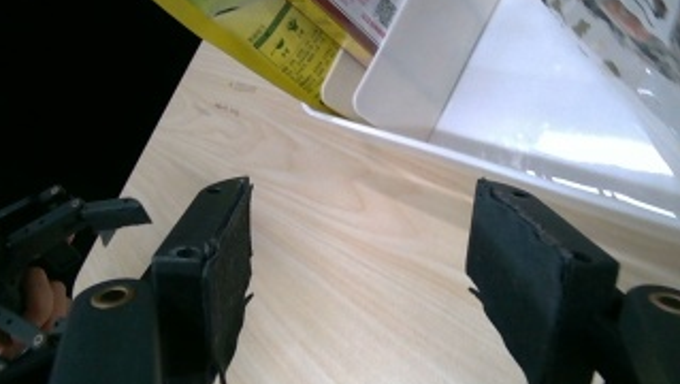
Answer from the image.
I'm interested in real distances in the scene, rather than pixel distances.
The vector from the point at column 188, row 129 to the point at column 597, row 133 has a length of 0.376 metres.
The distance between the camera and the point at column 378, row 338 comes out to 0.239 metres.
Measured point to point, the point at column 318, row 156 and the point at column 587, row 169 are 0.168 metres apart.
The range from the camera to the point at column 587, row 169 is 0.201 metres.
Checking the point at column 188, row 129 against the point at column 470, row 146, the farther from the camera turns out to be the point at column 188, row 129.
